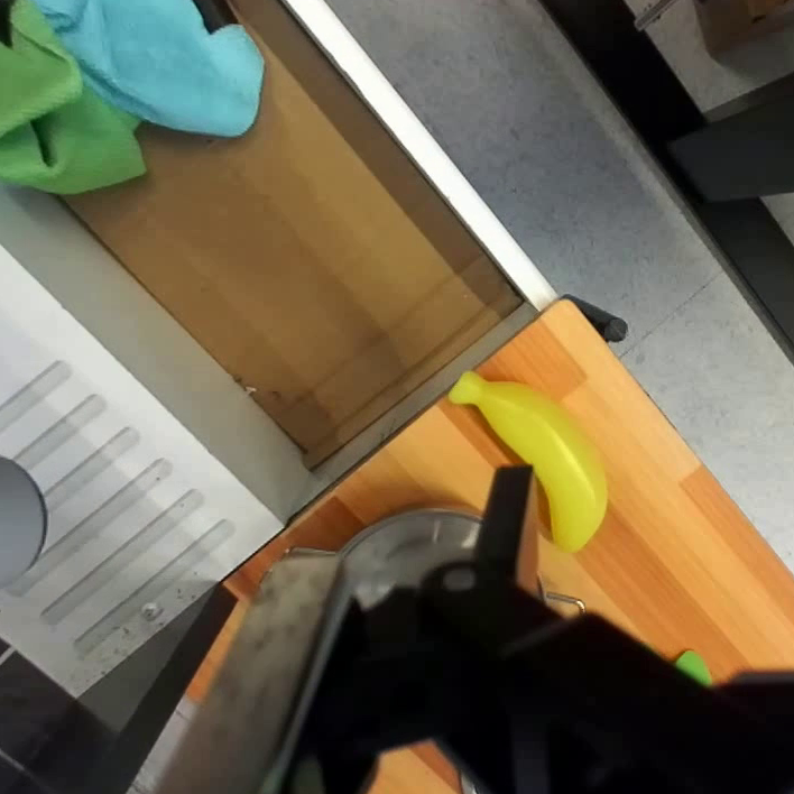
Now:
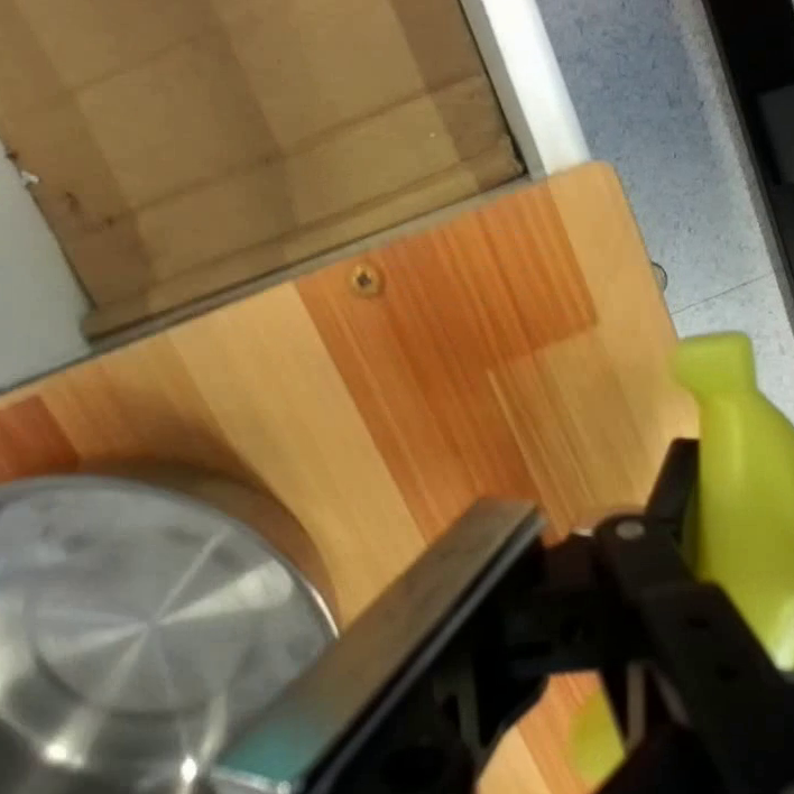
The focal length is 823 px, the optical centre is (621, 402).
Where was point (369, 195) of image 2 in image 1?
[439, 340]
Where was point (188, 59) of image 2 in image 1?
[322, 299]
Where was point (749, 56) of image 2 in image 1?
[649, 113]
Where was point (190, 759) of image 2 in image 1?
hidden
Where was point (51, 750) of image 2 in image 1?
hidden
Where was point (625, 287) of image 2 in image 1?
[595, 356]
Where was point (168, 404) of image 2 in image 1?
[395, 481]
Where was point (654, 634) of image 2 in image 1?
on the gripper
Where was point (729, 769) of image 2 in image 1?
on the gripper
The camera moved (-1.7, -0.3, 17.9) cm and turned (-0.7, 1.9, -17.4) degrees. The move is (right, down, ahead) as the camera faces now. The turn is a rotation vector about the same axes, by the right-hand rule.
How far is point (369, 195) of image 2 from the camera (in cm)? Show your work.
In image 1: (439, 340)
Lens distortion: small
With the camera's turn undone = (439, 340) rotated by (0.7, -1.9, 17.4) degrees = (439, 273)
Parallax in y = 273 − 195 = 78 px
Pixels from centre = 273 − 402 = -129 px
Depth = (focal length × move down − pixels from centre × move ahead) ÷ parallax = (823 × (-0.3) − (-129) × 17.9) ÷ 78 = (-246.9 − (-2309.1)) ÷ 78 = 2062.2 ÷ 78 = 26.4 cm
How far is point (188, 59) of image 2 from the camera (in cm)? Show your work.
In image 1: (322, 299)
Lens distortion: small
With the camera's turn undone = (322, 299) rotated by (0.7, -1.9, 17.4) degrees = (337, 198)
Parallax in x = 337 − 188 = 149 px
Pixels from centre = 337 − 621 = -284 px
Depth = (focal length × move right − pixels from centre × move ahead) ÷ parallax = (823 × (-1.7) − (-284) × 17.9) ÷ 149 = (-1399.1 − (-5083.6)) ÷ 149 = 3684.5 ÷ 149 = 24.7 cm
